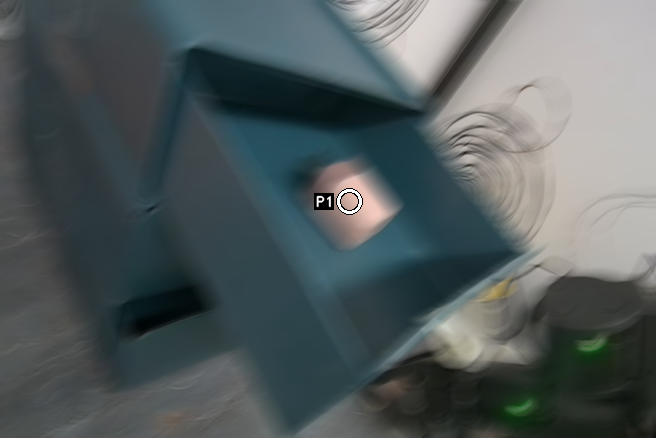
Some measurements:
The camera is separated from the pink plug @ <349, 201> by 23.1 centimetres.
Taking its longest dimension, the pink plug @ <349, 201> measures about 6.6 centimetres.
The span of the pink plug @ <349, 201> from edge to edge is 4.3 centimetres.
